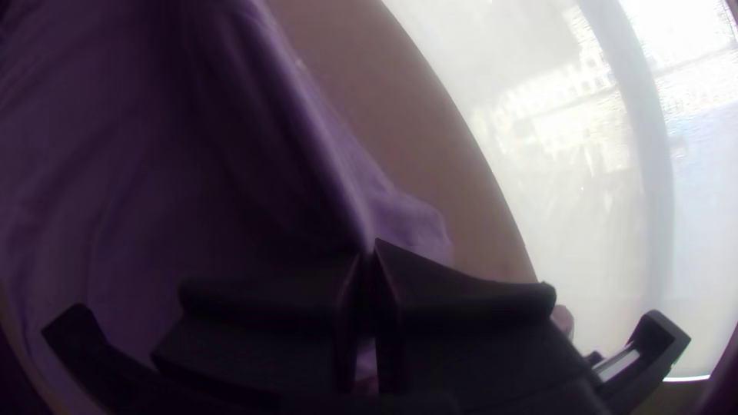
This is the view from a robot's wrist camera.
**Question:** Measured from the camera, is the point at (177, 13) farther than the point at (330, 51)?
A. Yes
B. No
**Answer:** B. No

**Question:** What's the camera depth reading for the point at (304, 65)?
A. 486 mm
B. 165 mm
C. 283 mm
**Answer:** B. 165 mm

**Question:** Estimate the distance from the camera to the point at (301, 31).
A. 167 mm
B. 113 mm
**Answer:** A. 167 mm

